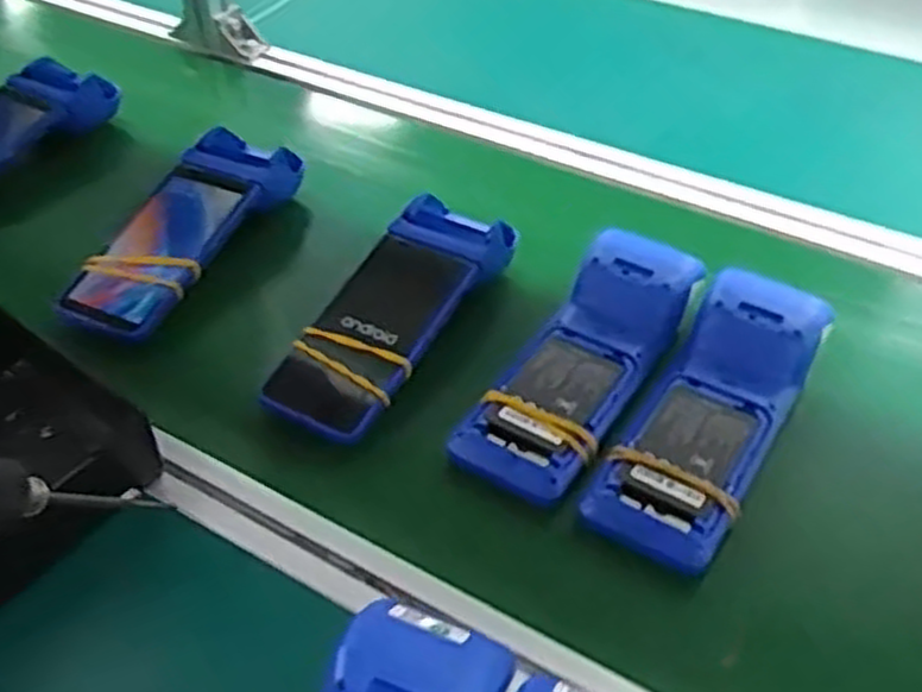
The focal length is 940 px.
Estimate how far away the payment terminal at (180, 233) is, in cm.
72.4
